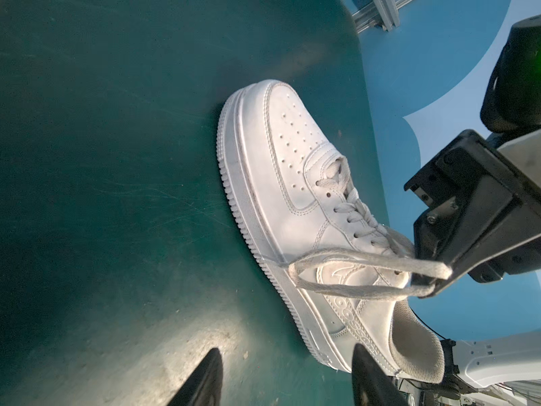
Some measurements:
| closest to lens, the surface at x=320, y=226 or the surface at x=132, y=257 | the surface at x=132, y=257 |
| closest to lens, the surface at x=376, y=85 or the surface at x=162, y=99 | the surface at x=162, y=99 |
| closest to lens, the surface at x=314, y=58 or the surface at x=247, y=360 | the surface at x=247, y=360 |
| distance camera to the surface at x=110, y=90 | 141 mm |
